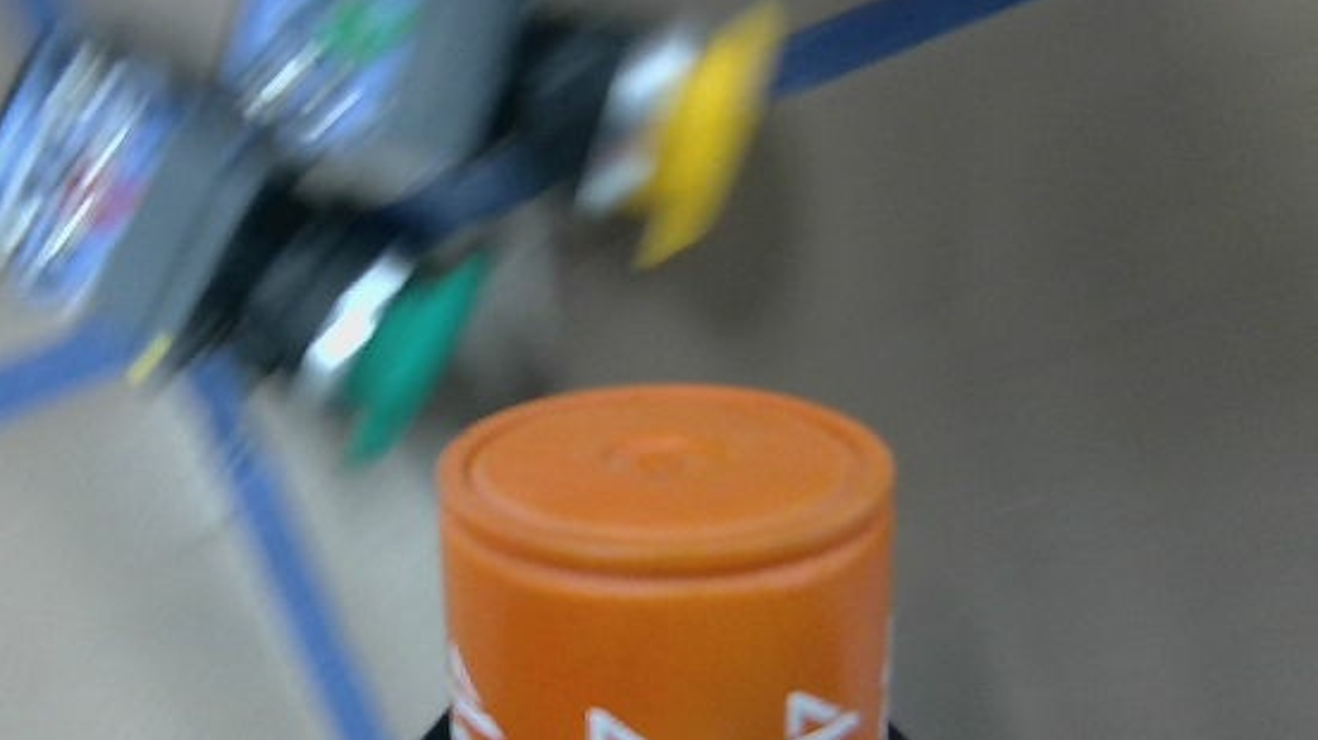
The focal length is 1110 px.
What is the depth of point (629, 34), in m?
0.173
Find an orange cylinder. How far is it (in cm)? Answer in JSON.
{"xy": [660, 650], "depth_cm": 9.4}
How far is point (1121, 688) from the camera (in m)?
0.226
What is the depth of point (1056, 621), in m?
0.222
